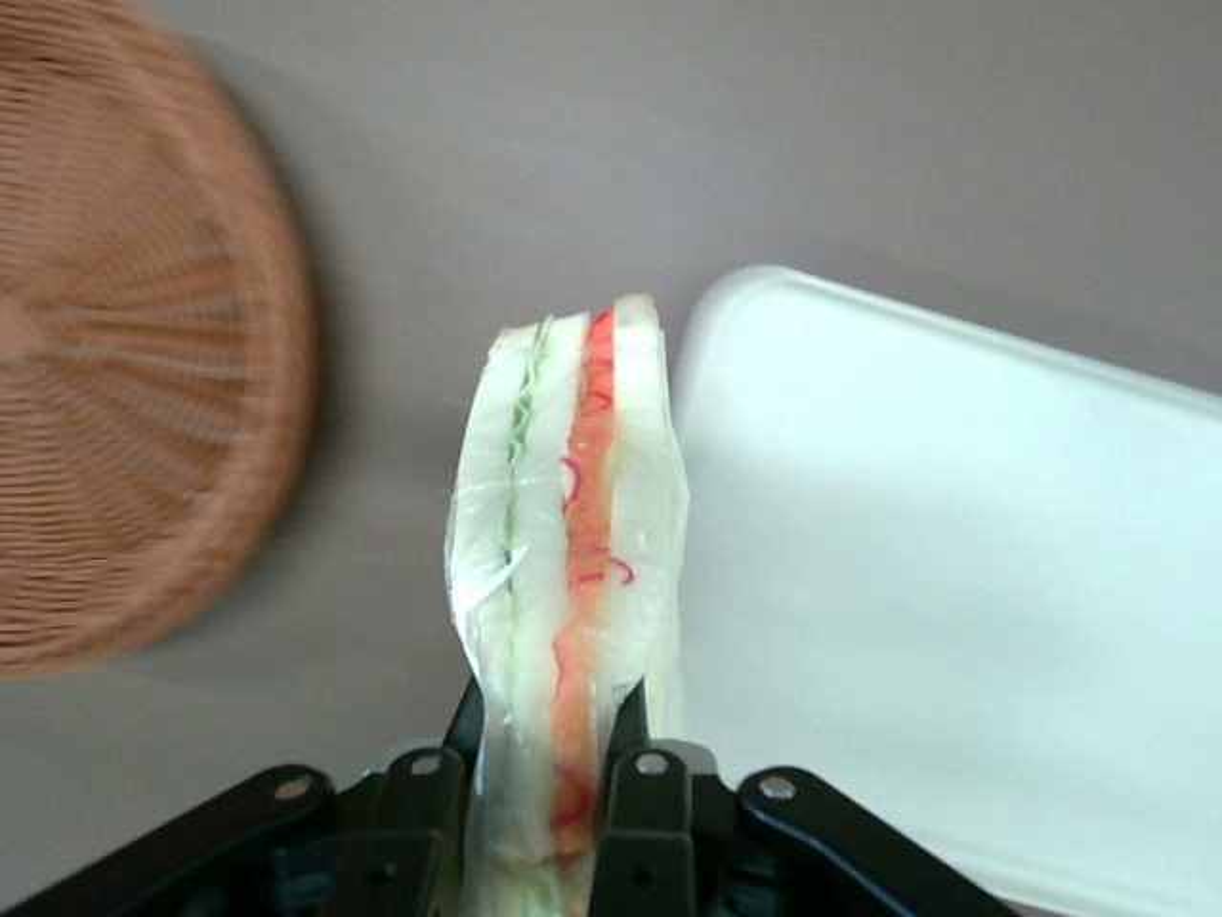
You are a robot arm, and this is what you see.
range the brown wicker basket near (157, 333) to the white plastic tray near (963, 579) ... 38.5 centimeters.
